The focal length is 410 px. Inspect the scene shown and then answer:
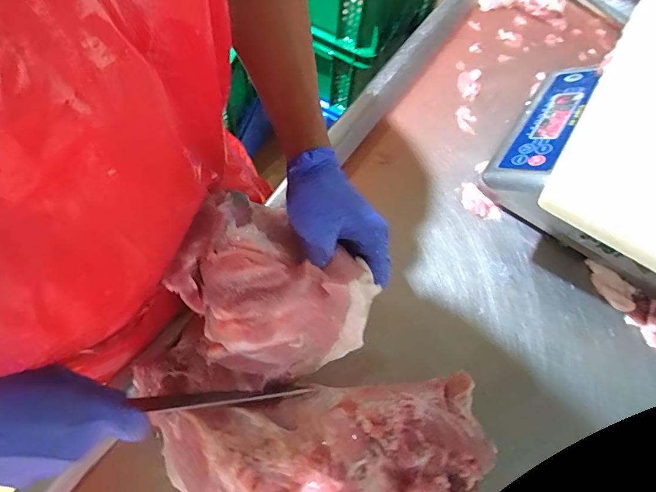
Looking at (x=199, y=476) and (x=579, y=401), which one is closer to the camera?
(x=199, y=476)

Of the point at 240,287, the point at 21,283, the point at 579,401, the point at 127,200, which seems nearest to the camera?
the point at 21,283

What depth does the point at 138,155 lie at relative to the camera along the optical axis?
7.65 inches

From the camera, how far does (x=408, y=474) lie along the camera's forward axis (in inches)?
13.14

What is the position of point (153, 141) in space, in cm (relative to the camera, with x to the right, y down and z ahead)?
(-8.6, -5.1, 19.9)

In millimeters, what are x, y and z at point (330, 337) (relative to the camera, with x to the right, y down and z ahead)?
(1, 76, 344)

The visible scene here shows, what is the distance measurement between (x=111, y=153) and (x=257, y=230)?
0.173 m

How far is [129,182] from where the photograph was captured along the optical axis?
20.0 cm

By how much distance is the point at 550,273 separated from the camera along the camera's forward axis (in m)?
0.504

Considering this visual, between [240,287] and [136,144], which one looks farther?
[240,287]

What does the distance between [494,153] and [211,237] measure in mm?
405

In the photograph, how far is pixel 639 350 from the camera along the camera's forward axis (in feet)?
1.578

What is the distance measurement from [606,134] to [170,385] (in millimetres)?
889

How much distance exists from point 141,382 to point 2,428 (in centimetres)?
14.4

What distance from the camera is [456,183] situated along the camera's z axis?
539 millimetres

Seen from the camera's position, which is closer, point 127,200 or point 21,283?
point 21,283

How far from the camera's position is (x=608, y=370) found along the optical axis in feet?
1.541

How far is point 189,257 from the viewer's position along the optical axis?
0.311 metres

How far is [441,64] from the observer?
1.991 ft

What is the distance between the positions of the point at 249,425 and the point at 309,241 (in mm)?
172

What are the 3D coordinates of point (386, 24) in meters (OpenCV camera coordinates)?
(0.143, -0.554, 1.034)

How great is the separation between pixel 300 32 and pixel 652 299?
1.615 feet

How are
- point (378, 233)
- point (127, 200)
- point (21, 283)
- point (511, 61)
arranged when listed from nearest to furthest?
point (21, 283), point (127, 200), point (378, 233), point (511, 61)
